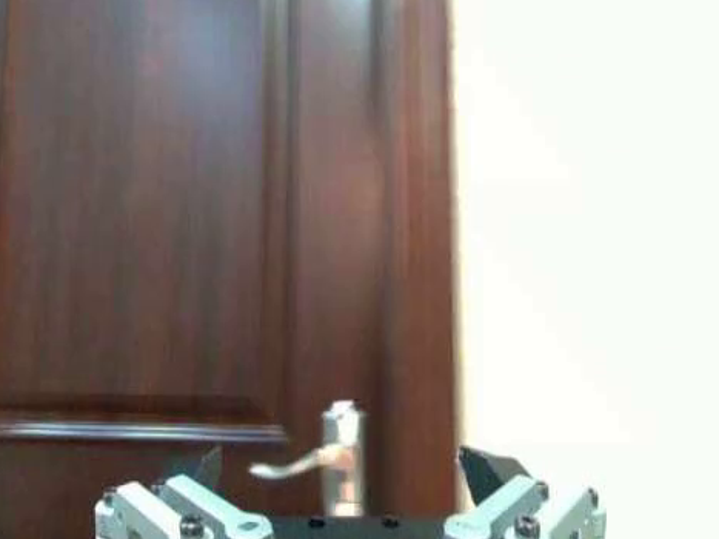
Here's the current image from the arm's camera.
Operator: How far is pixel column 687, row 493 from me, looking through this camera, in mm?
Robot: 524 mm
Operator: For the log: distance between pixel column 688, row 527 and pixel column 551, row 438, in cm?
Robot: 14.4 cm
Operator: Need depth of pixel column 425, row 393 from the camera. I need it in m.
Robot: 0.521 m
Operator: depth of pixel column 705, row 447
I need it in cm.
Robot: 53.0 cm
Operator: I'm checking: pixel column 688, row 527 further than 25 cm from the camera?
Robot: yes
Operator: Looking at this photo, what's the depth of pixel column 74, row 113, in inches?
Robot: 27.3 in
